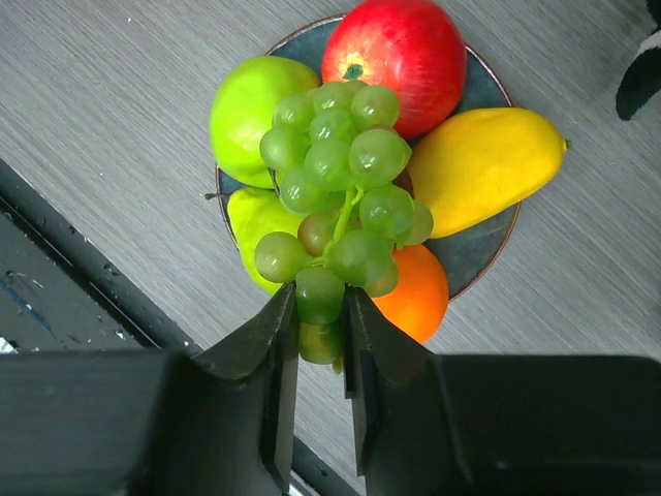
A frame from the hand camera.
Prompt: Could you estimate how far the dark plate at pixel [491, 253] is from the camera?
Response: 27.4 cm.

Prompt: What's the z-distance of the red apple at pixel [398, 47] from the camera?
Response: 20.0 cm.

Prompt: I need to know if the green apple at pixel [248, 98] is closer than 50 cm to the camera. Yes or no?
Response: Yes.

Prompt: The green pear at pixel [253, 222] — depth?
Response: 25.4 cm.

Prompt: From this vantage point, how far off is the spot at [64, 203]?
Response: 35.5 cm.

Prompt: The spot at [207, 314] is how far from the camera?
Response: 35.2 cm.

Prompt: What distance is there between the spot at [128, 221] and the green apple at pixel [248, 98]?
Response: 18.9 cm.

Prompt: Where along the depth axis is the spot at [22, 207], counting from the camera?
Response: 37.6 cm.

